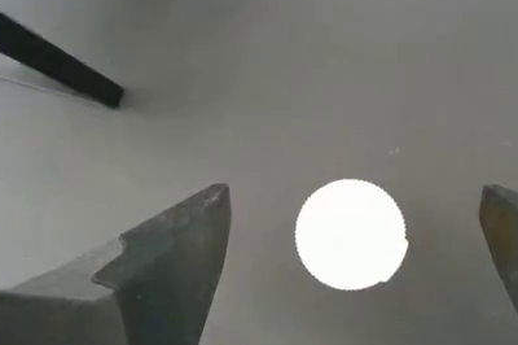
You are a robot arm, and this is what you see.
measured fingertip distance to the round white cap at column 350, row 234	0.007 m.
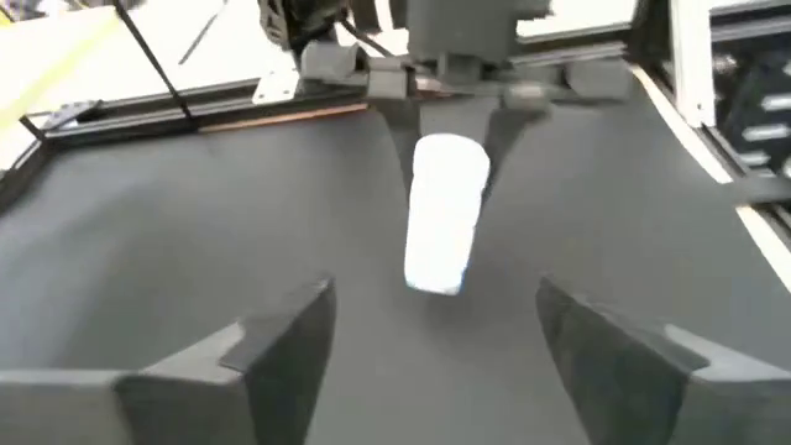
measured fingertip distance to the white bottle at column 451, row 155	0.128 m.
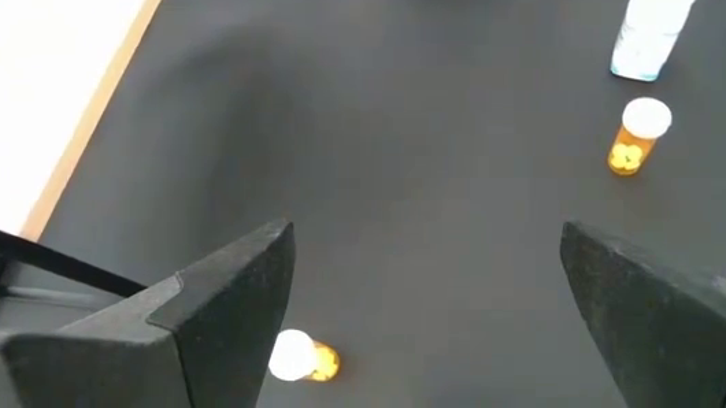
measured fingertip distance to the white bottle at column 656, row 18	0.294 m.
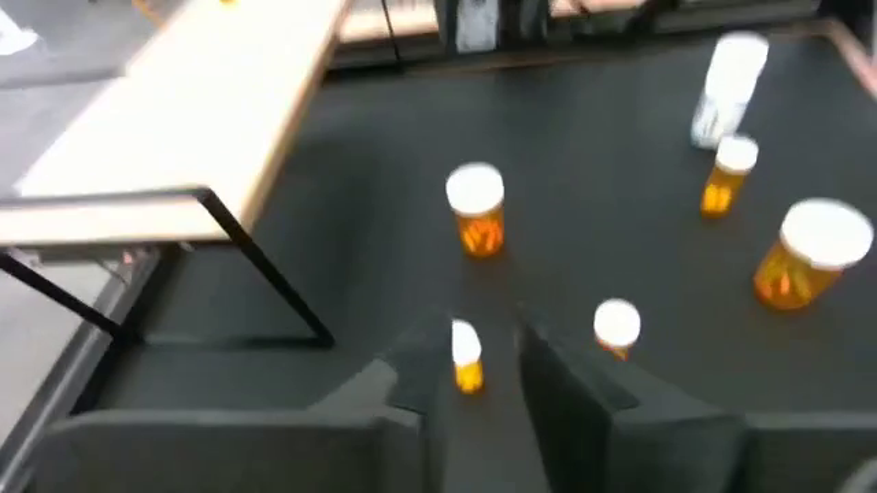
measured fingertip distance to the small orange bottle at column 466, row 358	0.176 m.
